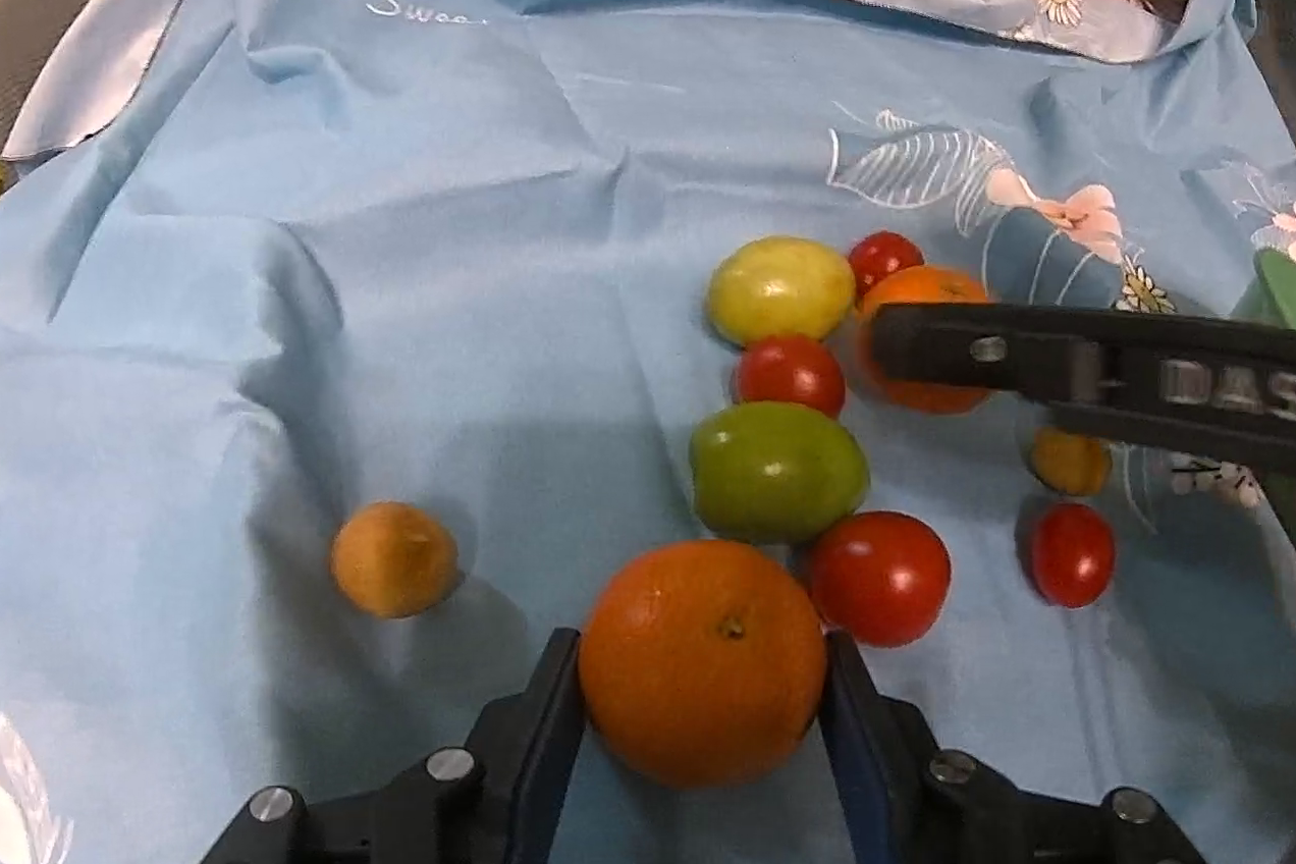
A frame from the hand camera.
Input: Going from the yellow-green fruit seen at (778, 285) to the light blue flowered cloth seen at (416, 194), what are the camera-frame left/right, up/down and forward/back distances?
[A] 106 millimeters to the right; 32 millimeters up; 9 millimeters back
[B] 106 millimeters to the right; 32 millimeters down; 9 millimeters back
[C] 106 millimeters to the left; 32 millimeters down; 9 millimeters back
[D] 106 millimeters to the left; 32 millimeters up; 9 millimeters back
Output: D
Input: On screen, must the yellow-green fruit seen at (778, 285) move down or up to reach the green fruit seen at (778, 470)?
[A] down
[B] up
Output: A
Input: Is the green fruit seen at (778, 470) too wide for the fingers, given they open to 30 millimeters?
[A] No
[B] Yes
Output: B
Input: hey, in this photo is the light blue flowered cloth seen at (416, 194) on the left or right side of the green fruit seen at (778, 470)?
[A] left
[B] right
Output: A
